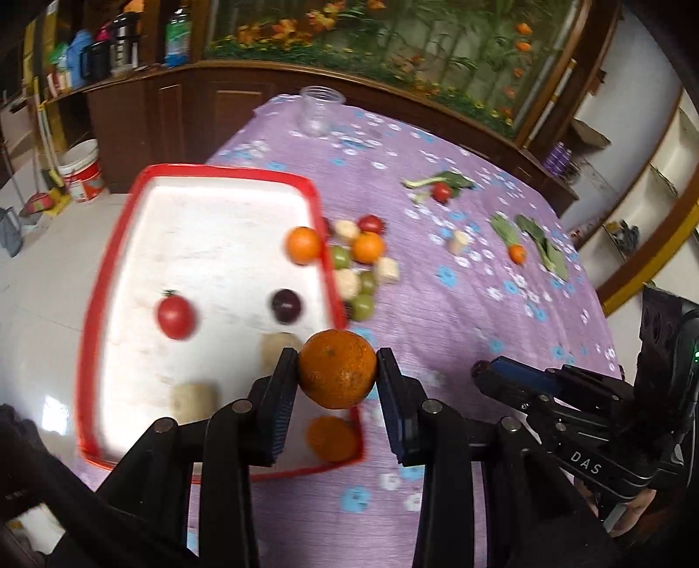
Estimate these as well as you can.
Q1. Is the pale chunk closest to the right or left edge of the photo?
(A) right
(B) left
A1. A

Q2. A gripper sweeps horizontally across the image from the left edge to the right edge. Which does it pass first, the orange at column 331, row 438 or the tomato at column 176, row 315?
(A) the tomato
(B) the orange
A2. A

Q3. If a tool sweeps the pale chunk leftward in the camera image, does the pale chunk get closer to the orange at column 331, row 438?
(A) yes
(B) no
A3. A

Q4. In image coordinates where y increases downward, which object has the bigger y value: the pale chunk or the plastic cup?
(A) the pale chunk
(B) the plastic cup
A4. A

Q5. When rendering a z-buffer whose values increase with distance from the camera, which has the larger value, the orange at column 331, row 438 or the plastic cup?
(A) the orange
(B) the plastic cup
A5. B

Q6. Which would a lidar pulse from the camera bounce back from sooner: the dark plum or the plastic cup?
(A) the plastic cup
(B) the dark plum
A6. B

